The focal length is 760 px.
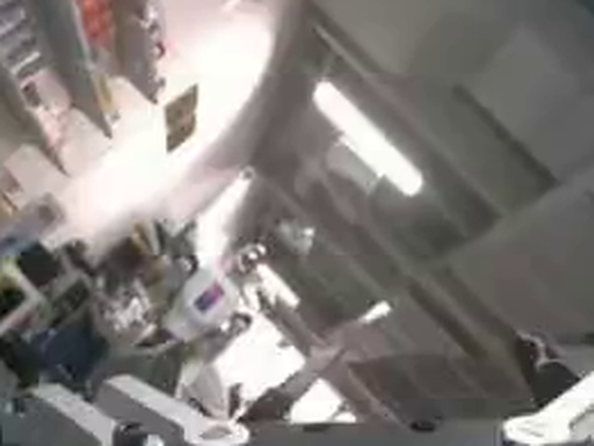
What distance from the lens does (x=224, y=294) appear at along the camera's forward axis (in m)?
3.905

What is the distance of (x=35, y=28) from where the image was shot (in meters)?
3.079

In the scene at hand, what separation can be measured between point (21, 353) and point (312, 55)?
3.314 m

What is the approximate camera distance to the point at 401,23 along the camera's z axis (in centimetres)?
510.1

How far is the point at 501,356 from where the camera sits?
7.219 meters

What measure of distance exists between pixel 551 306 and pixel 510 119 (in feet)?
4.595

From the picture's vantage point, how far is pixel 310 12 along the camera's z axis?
5812mm

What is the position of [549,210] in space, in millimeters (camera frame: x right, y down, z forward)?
(1520, -78, 4484)

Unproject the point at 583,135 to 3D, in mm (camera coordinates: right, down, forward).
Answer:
(1788, -546, 4608)

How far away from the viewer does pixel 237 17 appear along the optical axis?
4.880 meters

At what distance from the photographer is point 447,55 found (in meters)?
5.008

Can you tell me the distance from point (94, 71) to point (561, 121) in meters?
2.912

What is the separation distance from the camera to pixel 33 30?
9.985 feet

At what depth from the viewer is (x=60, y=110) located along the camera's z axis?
12.935ft

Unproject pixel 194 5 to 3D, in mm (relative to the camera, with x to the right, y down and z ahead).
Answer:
(-579, -1234, 4234)
